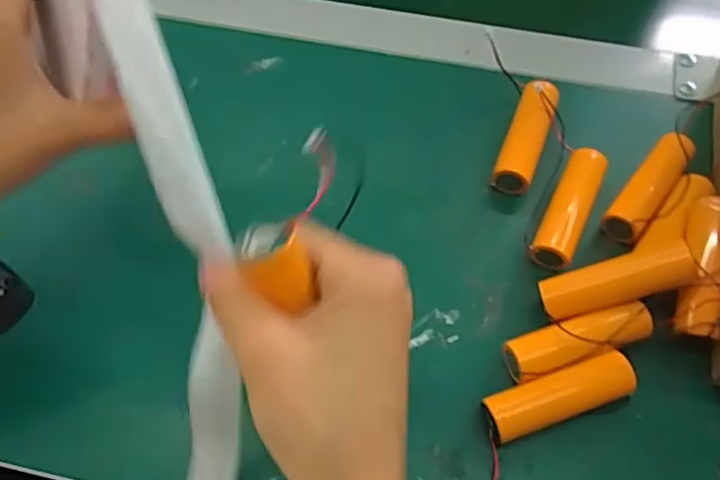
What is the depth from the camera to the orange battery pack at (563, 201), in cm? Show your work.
Edge pixels: (594, 149), (543, 267)
Real span parallel to the image plane: about 7.1 cm
Span in the image = sqrt((594 - 543)^2 + (267 - 149)^2) = 129 px
Focal length: about 610 px
Depth = focal length * real span / span in the image = 610 * 7.1 / 129 = 33.6 cm
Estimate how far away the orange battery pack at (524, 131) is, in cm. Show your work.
Edge pixels: (547, 81), (506, 194)
Real span parallel to the image plane: about 7.0 cm
Span in the image = sqrt((547 - 506)^2 + (194 - 81)^2) = 120 px
Depth = focal length * real span / span in the image = 610 * 7.0 / 120 = 35.6 cm
